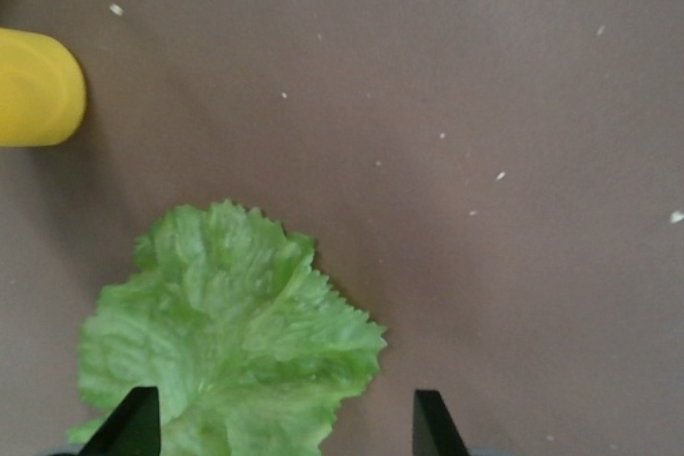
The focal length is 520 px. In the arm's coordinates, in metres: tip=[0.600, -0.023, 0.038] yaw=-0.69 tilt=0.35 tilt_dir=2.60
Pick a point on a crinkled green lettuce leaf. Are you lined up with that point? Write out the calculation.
Crinkled green lettuce leaf: at (254, 351)
Where the gripper would land: (323, 365)
Offset right in the picture ≈ -0.028 m
Offset up in the picture ≈ 0.003 m
Picture right, in the arm's axes = (cos(yaw), sin(yaw)) = (cos(-0.69), sin(-0.69)) = (0.771, -0.637)
Picture up, in the arm's axes = (-sin(yaw), cos(yaw)) = (0.637, 0.771)
Move = offset right * picture right + offset up * picture up = -0.028 * (0.771, -0.637) + 0.003 * (0.637, 0.771) = (-0.020, 0.020) m
Target = tip + move = (0.600, -0.023) + (-0.020, 0.020) = (0.580, -0.003) m
Distance to move = sqrt((-0.020)^2 + 0.020^2) = 0.028 m
Lined up (within 0.02 m)? 0.028 >= 0.02, so no
